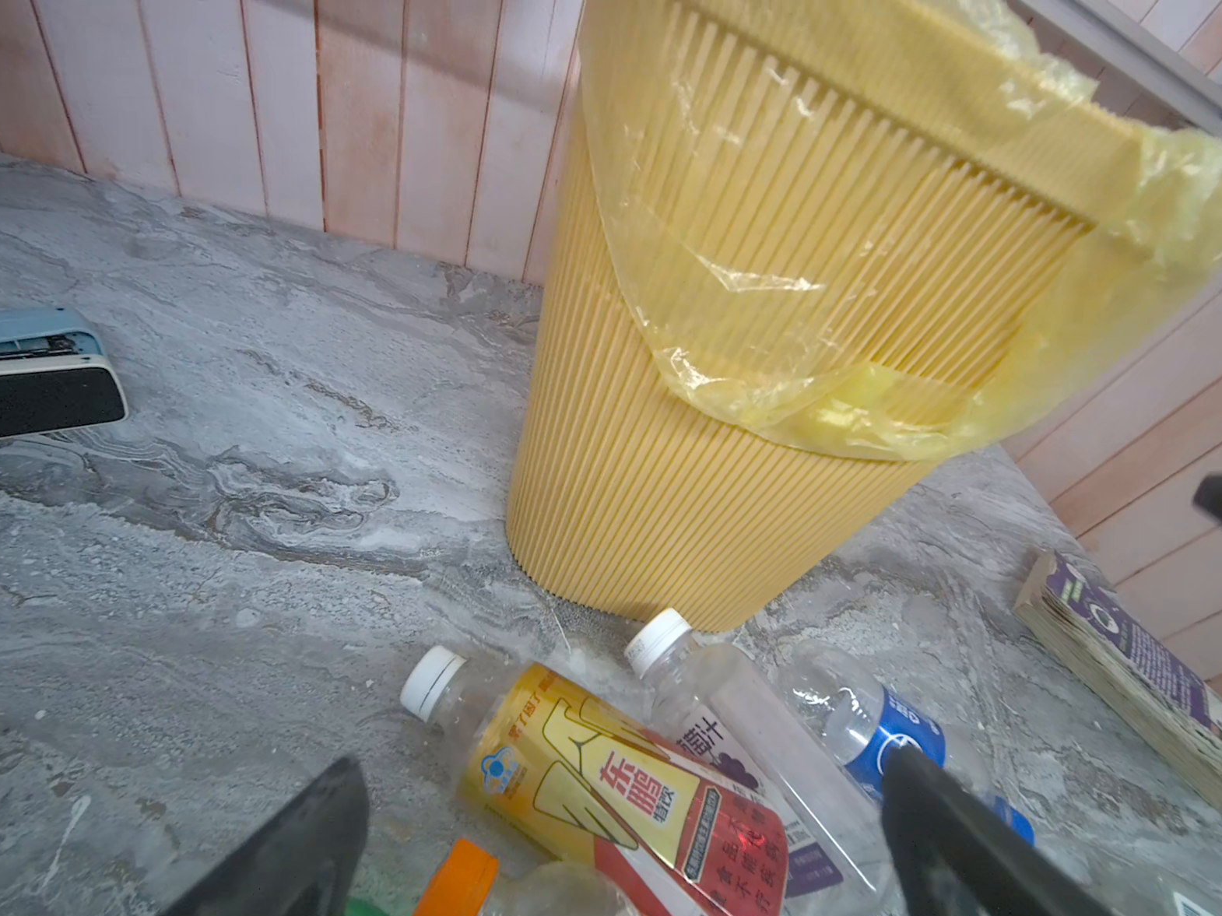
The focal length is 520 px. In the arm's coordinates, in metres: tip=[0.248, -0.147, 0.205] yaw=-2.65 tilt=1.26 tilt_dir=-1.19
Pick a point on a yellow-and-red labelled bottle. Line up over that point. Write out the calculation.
Yellow-and-red labelled bottle: at (626, 808)
Where the gripper would land: (498, 905)
Gap right in the image ~ 0.049 m
Gap up in the image ~ 0.033 m
Image right, in the arm's axes = (cos(yaw), sin(yaw)) = (cos(-2.65), sin(-2.65)) = (-0.882, -0.472)
Image up, in the arm's axes = (-sin(yaw), cos(yaw)) = (0.472, -0.882)
Move = gap right * image right + gap up * image up = 0.049 * (-0.882, -0.472) + 0.033 * (0.472, -0.882) = (-0.028, -0.052) m
Goal = tip + move = (0.248, -0.147) + (-0.028, -0.052) = (0.220, -0.199) m
Length of the move = sqrt((-0.028)**2 + (-0.052)**2) = 0.059 m
Lined up before the move (within 0.02 m)? 0.059 >= 0.02, so no
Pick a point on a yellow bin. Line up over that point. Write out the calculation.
Yellow bin: at (870, 238)
Where the gripper would land: (498, 905)
Gap right in the image ~ 0.060 m
Gap up in the image ~ 0.131 m
Image right, in the arm's axes = (cos(yaw), sin(yaw)) = (cos(-2.65), sin(-2.65)) = (-0.882, -0.472)
Image up, in the arm's axes = (-sin(yaw), cos(yaw)) = (0.472, -0.882)
Move = gap right * image right + gap up * image up = 0.060 * (-0.882, -0.472) + 0.131 * (0.472, -0.882) = (0.009, -0.144) m
Goal = tip + move = (0.248, -0.147) + (0.009, -0.144) = (0.257, -0.291) m
Length of the move = sqrt(0.009**2 + (-0.144)**2) = 0.144 m
Lined up before the move (within 0.02 m)? 0.144 >= 0.02, so no
